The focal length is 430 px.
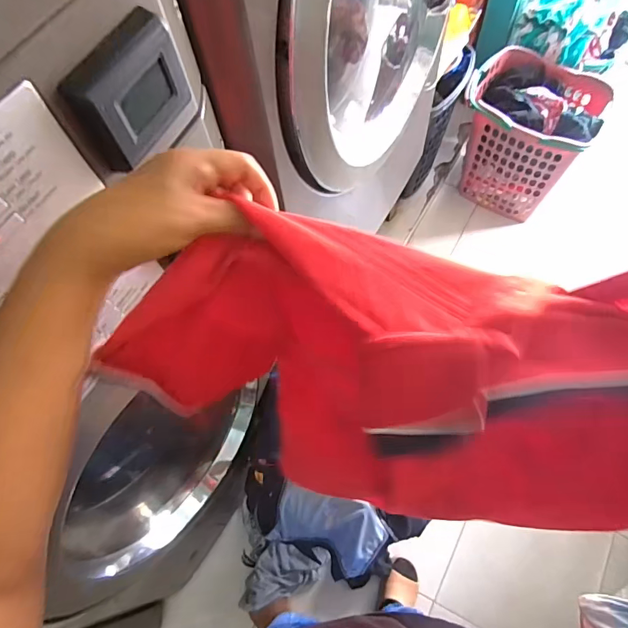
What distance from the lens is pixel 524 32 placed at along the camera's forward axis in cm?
144.5

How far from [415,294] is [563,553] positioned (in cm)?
119.0

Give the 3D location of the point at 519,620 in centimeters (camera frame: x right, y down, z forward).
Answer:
(54.4, 81.4, 98.6)

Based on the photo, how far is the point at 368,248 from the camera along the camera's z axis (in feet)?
0.93

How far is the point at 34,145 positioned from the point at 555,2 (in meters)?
1.74

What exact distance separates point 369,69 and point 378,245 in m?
0.72

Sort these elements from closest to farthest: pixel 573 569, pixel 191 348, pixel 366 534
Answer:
pixel 191 348, pixel 366 534, pixel 573 569

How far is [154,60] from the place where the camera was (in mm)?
356

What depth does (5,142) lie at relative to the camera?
30.2 centimetres

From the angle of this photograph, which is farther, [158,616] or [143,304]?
[158,616]

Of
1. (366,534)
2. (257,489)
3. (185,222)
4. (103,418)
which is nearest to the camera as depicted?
(185,222)

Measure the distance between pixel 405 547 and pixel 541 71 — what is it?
61.90 inches

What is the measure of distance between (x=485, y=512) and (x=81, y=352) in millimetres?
400

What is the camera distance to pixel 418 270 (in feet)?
0.91

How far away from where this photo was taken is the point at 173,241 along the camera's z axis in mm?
278

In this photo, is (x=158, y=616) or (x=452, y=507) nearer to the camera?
(x=452, y=507)

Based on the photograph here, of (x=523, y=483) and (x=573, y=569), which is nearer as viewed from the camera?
(x=523, y=483)

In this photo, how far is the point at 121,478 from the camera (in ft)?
2.86

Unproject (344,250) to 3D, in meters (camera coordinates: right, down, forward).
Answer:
(0.021, -0.038, 0.278)

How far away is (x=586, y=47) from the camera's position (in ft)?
4.56

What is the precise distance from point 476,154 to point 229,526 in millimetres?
1417

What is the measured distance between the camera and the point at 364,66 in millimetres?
872

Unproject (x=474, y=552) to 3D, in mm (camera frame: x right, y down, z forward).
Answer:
(448, 668, 1072)
